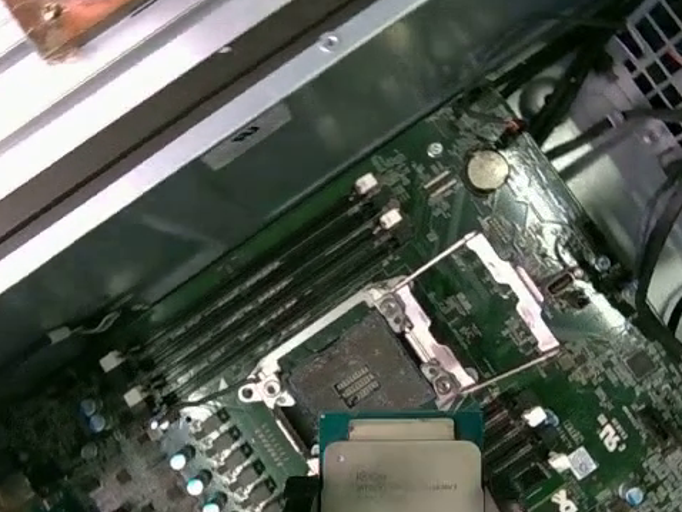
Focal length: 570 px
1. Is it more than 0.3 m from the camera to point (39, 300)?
no
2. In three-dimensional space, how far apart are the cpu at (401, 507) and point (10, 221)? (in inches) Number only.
5
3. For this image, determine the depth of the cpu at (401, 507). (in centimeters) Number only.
15
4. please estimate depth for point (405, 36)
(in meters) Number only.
0.15
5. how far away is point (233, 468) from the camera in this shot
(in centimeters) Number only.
27
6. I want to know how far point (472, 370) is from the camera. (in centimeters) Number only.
27
